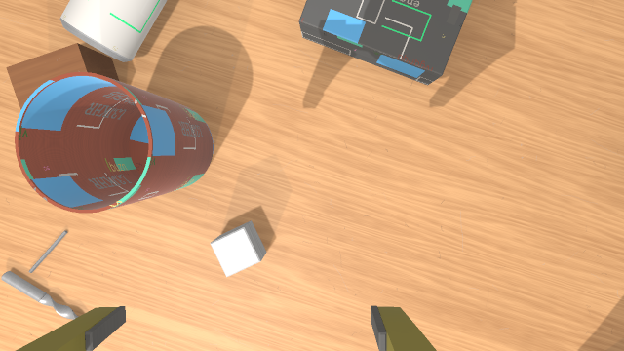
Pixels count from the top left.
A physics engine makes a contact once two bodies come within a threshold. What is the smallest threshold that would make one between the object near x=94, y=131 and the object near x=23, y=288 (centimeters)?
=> 13.0
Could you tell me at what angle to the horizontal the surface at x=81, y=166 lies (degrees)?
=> 89
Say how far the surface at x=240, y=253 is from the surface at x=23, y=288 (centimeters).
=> 19.7
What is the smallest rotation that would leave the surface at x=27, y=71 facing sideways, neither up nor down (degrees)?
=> 90
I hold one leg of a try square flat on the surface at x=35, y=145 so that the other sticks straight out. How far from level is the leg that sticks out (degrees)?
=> 0
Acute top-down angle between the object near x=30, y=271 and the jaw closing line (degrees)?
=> 46
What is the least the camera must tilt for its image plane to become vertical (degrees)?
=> 86
